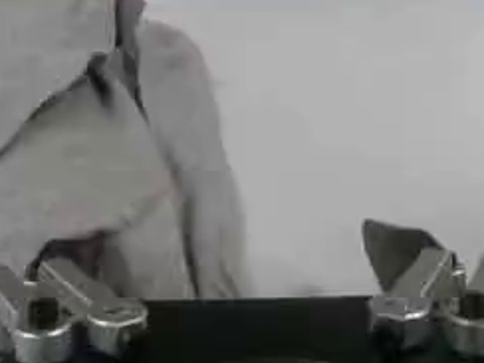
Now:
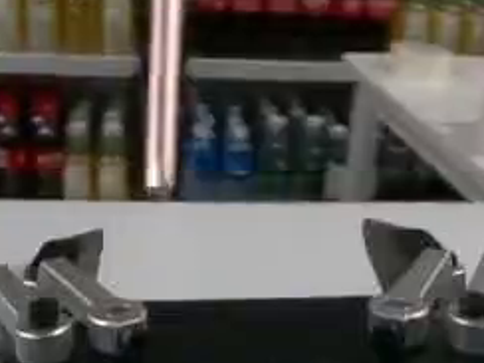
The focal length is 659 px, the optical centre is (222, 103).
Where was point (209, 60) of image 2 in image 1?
out of view
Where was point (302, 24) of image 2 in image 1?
out of view
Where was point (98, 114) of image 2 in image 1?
out of view
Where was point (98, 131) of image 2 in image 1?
out of view
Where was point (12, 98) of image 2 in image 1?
out of view
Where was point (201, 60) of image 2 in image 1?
out of view
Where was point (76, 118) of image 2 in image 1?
out of view
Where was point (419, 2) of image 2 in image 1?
out of view
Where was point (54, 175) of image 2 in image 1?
out of view
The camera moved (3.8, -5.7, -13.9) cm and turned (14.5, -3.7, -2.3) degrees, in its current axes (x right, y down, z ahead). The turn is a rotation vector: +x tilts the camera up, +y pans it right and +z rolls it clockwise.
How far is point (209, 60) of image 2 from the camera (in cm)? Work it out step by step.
Same point in image 1: out of view, so can't triangulate
Estimated depth ≈ 129.5 cm
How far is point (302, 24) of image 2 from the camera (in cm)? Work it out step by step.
Same point in image 1: out of view, so can't triangulate
Estimated depth ≈ 136.5 cm
